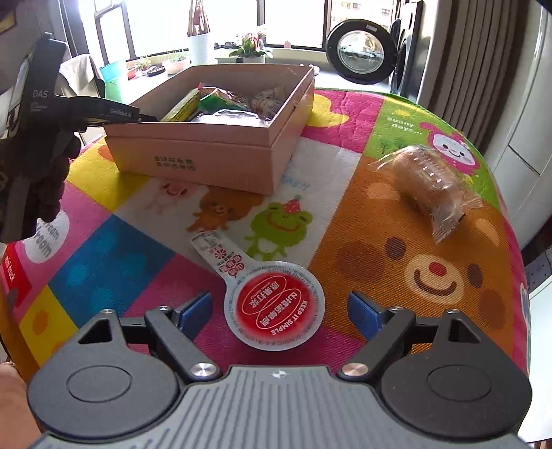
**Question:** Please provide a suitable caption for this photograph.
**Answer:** A robotic gripper faces a round white item with a red label on a colourful cartoon-print tablecloth.

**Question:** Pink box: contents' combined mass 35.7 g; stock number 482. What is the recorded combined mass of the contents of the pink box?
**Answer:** 35.7 g

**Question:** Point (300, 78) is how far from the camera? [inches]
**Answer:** 12.2 in.

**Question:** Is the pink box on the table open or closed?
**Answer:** The pink box is open at the top.

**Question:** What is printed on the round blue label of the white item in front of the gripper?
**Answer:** The round label is red rather than blue, and it bears pale printed text.

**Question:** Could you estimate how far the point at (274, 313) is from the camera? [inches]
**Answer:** 5.2 in.

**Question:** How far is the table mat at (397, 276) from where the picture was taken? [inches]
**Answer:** 7.0 in.

